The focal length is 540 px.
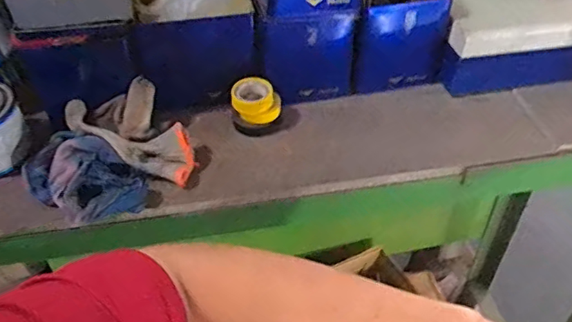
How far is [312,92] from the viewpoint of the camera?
0.771 meters

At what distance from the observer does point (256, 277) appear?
358 millimetres

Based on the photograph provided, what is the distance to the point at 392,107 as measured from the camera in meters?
0.771

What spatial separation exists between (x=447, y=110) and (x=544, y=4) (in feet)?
0.707

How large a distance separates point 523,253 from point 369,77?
0.798 metres

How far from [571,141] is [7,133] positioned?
70.7cm

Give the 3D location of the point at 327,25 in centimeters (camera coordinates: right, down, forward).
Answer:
(5.3, -17.5, 70.2)

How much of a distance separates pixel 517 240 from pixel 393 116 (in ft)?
2.484

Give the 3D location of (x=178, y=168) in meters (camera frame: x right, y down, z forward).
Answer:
(-0.130, 0.010, 0.655)

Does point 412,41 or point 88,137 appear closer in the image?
point 88,137

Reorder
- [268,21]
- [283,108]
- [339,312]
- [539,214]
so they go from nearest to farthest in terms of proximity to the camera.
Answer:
[339,312], [268,21], [283,108], [539,214]

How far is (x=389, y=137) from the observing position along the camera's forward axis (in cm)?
73.3

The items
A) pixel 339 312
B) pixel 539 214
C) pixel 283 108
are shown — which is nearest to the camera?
pixel 339 312

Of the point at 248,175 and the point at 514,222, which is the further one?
the point at 514,222

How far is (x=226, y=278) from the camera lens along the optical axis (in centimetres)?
36.0

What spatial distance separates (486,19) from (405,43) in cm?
11.7

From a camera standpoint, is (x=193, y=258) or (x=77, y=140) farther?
(x=77, y=140)

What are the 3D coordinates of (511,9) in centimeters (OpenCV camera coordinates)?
(32.5, -21.8, 78.0)

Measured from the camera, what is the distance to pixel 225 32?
71.2cm

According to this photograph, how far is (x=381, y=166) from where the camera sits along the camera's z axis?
69.2 cm

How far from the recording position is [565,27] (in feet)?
2.458

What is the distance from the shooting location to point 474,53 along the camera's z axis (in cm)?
73.1

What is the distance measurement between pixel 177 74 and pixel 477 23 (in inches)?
16.35
